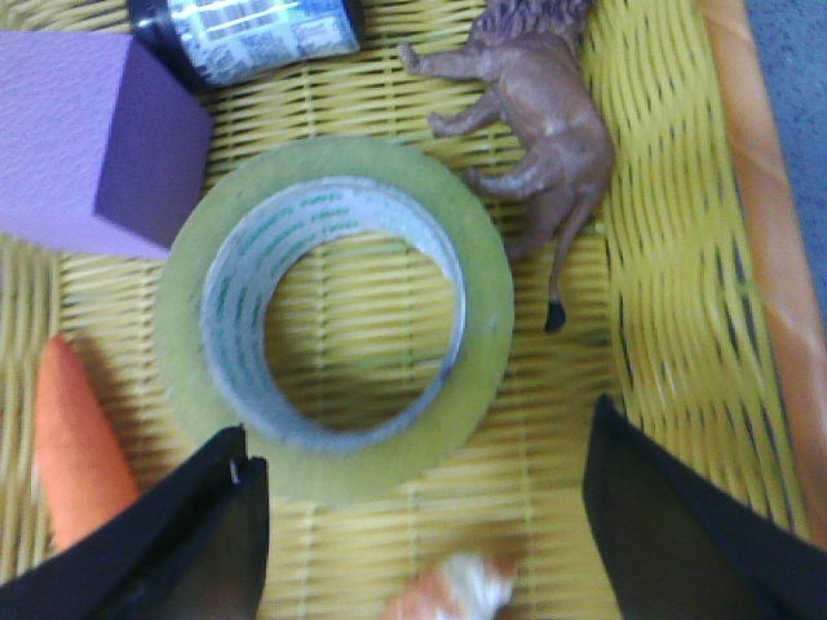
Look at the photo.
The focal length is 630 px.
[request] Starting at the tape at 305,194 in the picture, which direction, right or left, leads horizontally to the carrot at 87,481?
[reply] Left
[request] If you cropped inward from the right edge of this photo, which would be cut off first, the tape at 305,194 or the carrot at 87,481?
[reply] The tape
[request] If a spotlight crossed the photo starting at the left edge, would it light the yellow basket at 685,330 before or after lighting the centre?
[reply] After
